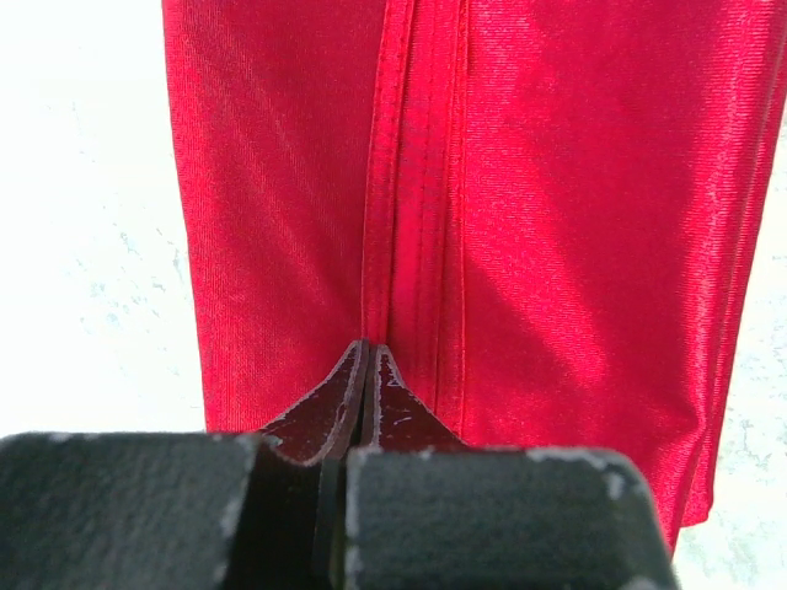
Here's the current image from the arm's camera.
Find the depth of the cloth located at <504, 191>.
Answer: 129 millimeters
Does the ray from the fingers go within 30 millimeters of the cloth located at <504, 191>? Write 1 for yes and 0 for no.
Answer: 0
